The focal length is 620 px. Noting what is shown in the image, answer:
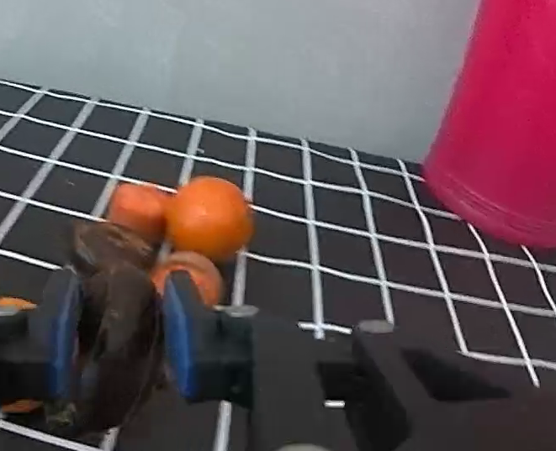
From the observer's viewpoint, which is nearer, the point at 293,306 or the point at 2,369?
the point at 2,369

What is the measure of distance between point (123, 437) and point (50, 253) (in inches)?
4.31

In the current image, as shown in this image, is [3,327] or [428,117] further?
[428,117]

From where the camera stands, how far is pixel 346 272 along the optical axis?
0.337 metres

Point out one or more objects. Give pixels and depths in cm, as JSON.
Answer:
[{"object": "loose oranges", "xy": [209, 218], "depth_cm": 28.8}]

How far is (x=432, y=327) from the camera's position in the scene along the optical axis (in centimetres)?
31.5

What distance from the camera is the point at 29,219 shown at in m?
0.298

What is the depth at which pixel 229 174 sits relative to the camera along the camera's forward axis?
15.62 inches

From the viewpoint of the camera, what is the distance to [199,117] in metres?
0.490

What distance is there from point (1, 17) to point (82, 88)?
3.49 inches

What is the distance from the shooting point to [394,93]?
19.22 inches

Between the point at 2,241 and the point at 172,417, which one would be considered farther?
the point at 2,241

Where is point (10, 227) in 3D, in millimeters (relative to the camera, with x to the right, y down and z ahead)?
(-131, 3, 288)

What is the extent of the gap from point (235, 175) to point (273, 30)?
13.4cm

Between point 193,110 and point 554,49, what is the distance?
0.913ft

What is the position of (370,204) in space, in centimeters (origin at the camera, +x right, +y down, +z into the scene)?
(6.1, -1.3, 41.1)

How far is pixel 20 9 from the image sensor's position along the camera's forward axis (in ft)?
1.438

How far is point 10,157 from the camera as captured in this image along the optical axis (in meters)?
0.342
